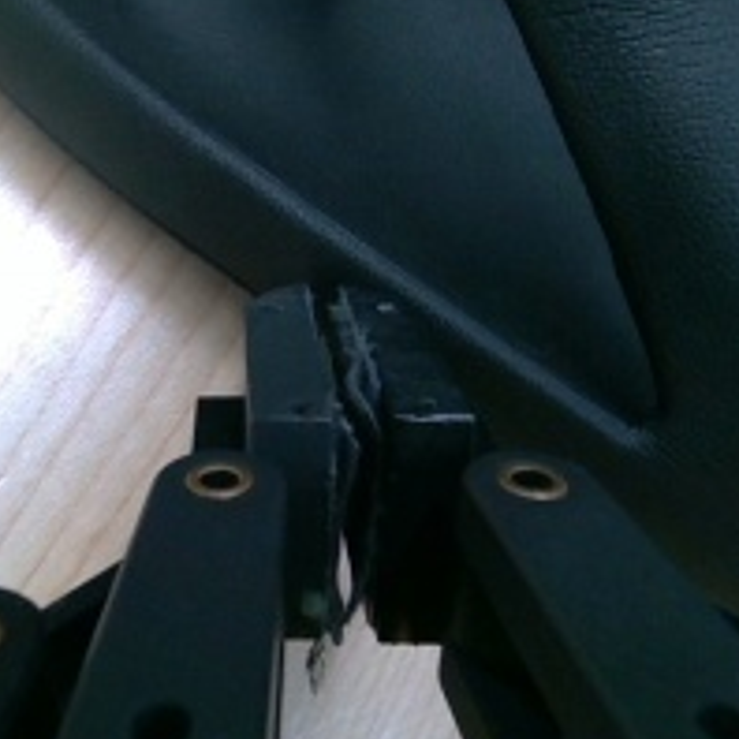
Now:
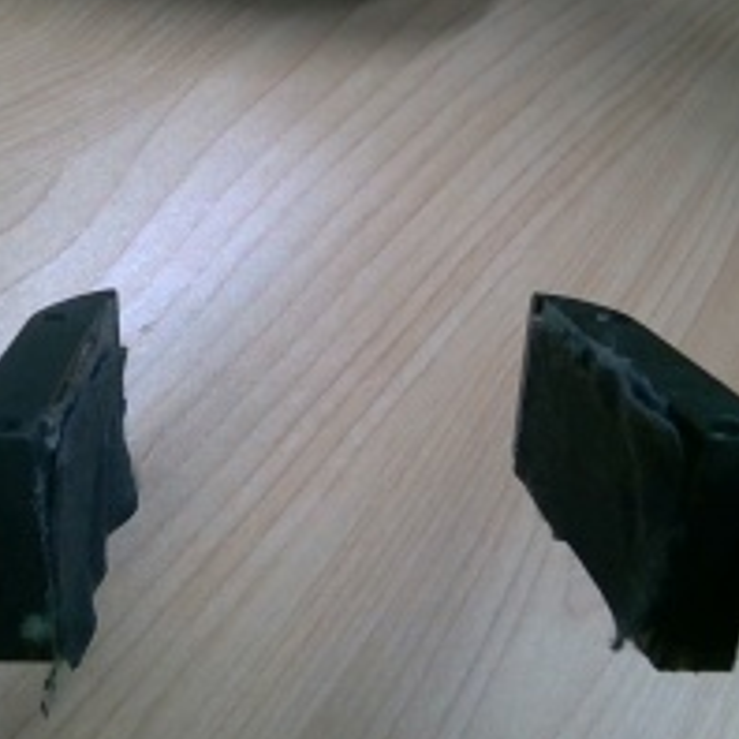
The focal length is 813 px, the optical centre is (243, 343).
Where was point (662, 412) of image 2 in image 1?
on the gripper
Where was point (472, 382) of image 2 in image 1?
hidden
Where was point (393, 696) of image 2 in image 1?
out of view
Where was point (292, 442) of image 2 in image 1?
hidden
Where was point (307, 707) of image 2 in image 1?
out of view
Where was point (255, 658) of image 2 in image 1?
out of view
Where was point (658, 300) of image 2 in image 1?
hidden
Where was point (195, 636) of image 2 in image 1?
out of view
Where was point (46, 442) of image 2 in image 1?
on the gripper
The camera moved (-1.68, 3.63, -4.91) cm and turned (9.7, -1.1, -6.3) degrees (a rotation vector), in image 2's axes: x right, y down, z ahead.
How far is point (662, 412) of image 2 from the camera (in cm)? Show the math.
Match in image 1: it moves with the camera, so can't triangulate
Estimated depth ~ 7.5 cm
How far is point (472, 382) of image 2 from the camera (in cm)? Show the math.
Match in image 1: hidden, so can't triangulate
Estimated depth ~ 16.8 cm
